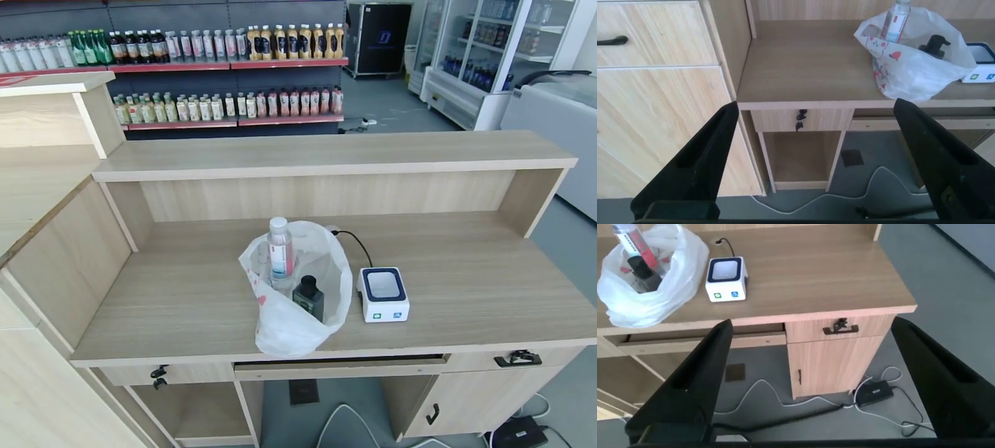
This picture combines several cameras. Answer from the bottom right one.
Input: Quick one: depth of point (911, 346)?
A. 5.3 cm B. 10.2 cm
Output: B
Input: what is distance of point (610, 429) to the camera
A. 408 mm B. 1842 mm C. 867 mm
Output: C
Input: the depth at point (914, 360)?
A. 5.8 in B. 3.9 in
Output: B
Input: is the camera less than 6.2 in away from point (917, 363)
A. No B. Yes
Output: B
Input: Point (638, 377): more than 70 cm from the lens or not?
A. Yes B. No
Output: A
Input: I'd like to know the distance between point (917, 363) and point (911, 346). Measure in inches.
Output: 0.4 in
